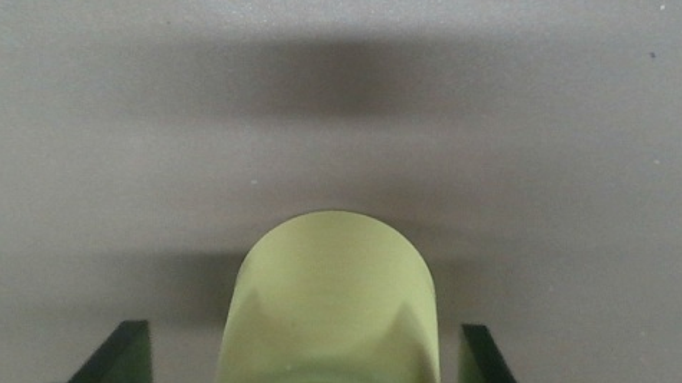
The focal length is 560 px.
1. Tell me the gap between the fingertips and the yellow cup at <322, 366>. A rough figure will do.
4 cm
